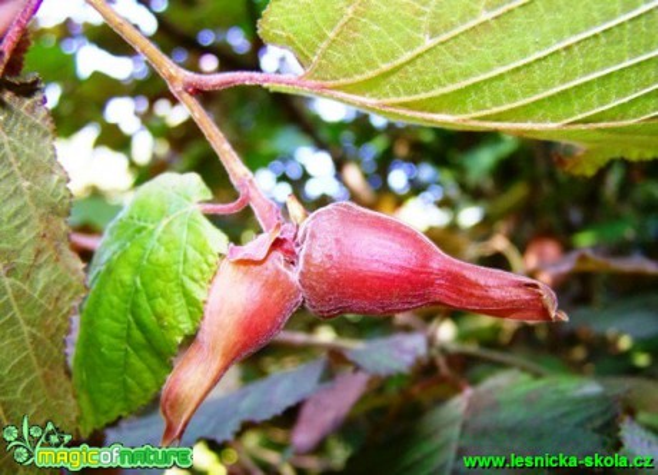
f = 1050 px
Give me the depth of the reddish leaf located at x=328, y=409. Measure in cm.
It's about 28.3cm away.
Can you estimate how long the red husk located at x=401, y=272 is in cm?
Roughly 4.2cm.
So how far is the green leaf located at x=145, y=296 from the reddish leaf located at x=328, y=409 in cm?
Approximately 11.2cm.
